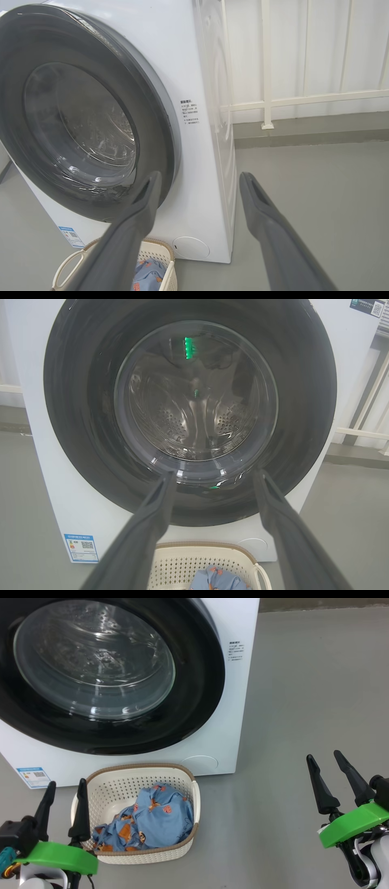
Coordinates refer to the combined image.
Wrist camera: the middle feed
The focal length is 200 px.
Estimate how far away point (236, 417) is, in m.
0.404
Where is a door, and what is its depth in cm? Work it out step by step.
Position in the image: (306, 399)
Endpoints: (49, 412), (333, 412)
Apparent size = 333 − 49 = 284 px
True size ≈ 45.9 cm
Depth = focal length × true size ÷ apparent size = 200 × 45.9 ÷ 284 = 32.3 cm
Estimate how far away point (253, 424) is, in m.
0.401
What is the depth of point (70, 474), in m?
0.381
